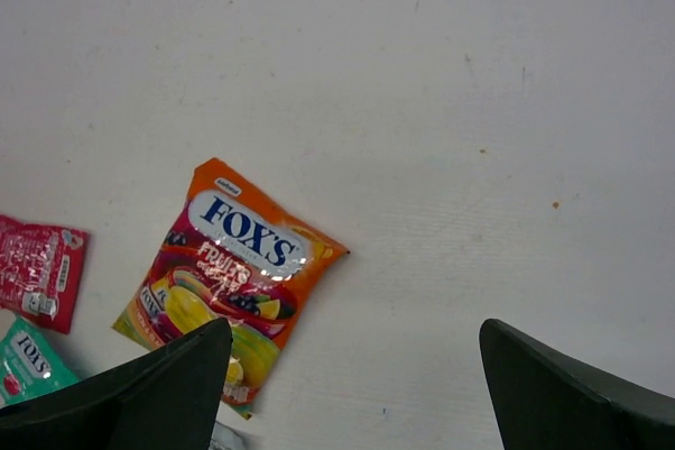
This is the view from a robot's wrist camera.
Input: Tell me the along-axis distance from the gripper's tips to the candy bag at 37,258.
Output: 0.168 meters
Input: From the fingertips, how far forward (along the gripper axis) is the teal bag at 27,369?
Output: 0.087 meters
Input: is the candy bag at 37,258 left of the jaws
Output: yes
Input: Where does the teal bag at 27,369 sit laterally compared with the fingertips?
Output: left: 0.270 meters
